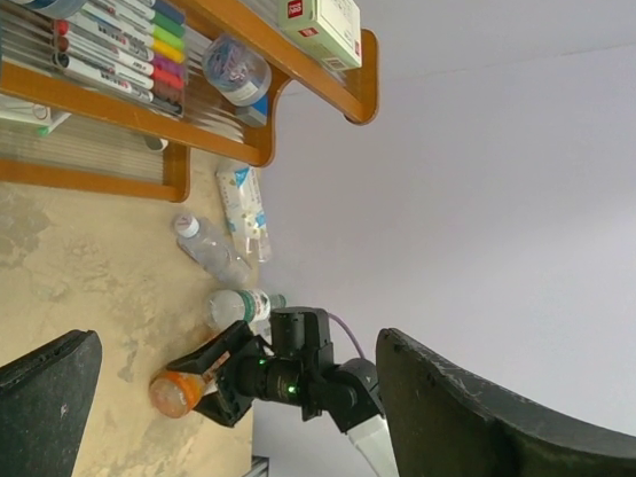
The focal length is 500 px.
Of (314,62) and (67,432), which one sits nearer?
(67,432)

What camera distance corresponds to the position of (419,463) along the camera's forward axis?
4.32 inches

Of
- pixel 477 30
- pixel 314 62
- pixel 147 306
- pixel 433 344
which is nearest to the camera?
pixel 314 62

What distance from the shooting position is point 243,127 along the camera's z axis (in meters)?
0.615

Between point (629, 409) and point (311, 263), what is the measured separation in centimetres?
55.2

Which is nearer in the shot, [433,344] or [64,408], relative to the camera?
[64,408]

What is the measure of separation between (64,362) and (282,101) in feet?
3.129

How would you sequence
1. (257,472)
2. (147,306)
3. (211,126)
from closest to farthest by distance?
(211,126), (147,306), (257,472)

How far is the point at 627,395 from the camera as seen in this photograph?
2.555 feet

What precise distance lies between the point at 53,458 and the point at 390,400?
0.282ft

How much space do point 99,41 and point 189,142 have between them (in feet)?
0.458

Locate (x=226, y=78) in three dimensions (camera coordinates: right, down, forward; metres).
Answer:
(-0.097, -0.166, 0.512)

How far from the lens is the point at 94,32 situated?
0.367m

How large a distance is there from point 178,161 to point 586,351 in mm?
680

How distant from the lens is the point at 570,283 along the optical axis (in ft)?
2.664

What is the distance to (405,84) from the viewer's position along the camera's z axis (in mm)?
920

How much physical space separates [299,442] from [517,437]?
3.136ft

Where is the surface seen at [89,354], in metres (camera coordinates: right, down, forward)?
(-0.064, 0.033, 0.131)

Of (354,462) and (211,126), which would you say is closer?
(211,126)

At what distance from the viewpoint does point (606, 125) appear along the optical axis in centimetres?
80.8

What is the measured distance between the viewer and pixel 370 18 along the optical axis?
683 mm

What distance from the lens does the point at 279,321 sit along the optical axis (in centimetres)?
59.8

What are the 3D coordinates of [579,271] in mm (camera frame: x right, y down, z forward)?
(400, 52, 809)
